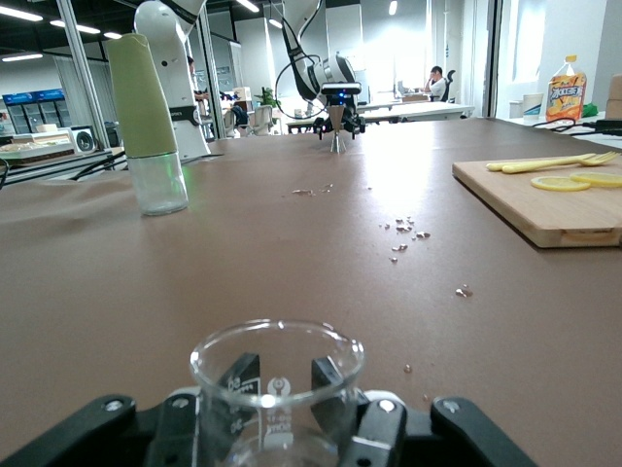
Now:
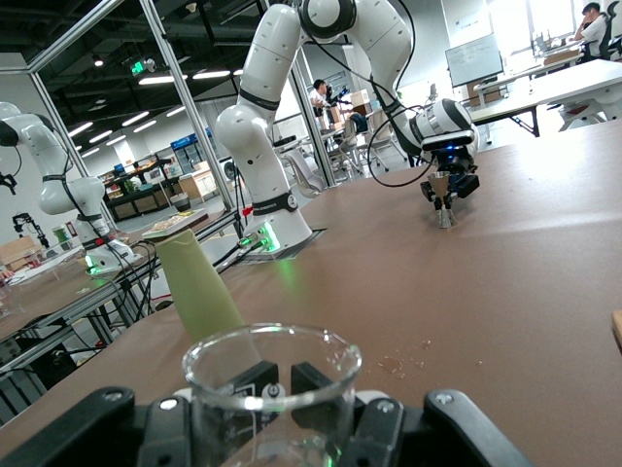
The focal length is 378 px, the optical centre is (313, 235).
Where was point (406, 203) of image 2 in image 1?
[298, 143]
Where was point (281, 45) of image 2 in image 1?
out of view
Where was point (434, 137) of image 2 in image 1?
[329, 84]
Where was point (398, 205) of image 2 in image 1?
[291, 145]
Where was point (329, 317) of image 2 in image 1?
[242, 181]
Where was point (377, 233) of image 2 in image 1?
[275, 154]
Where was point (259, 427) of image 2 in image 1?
moved
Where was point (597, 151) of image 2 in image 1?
[440, 129]
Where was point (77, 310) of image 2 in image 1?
out of view
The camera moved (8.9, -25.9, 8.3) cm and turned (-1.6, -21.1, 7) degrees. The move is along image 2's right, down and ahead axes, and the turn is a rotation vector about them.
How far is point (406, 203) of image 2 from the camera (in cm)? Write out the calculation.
Same point in image 1: (298, 143)
Lens distortion: small
Without the rotation = (298, 143) rotated by (1.6, 21.1, -7) degrees = (429, 121)
Disparity in y = 121 - 203 = -82 px
Pixels from centre = 121 - 235 = -114 px
Depth = (focal length · move down - pixels from centre · move ahead) / disparity = (378 · (-25.9) - (-114) · 8.3) / (-82) = (-9790.2 - (-946.2)) / (-82) = -8844 / (-82) = 107.9 cm
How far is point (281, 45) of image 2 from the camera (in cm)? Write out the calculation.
Same point in image 1: out of view, so can't triangulate
Estimated depth ≈ 87.4 cm
